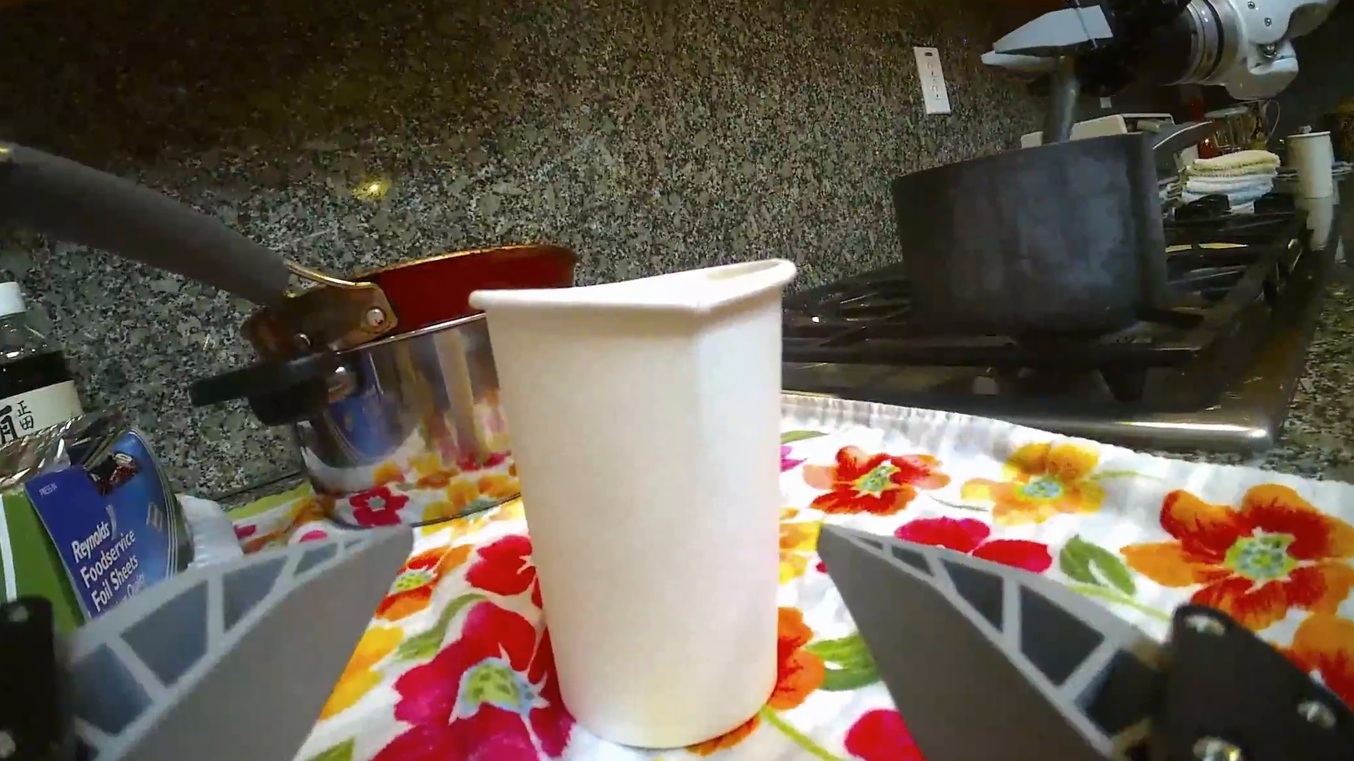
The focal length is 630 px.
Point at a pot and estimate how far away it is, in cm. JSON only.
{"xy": [1041, 240], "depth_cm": 30.5}
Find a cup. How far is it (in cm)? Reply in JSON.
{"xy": [639, 386], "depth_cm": 11.6}
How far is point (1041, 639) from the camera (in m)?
0.07
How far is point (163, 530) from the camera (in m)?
0.27
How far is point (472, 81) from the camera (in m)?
0.61
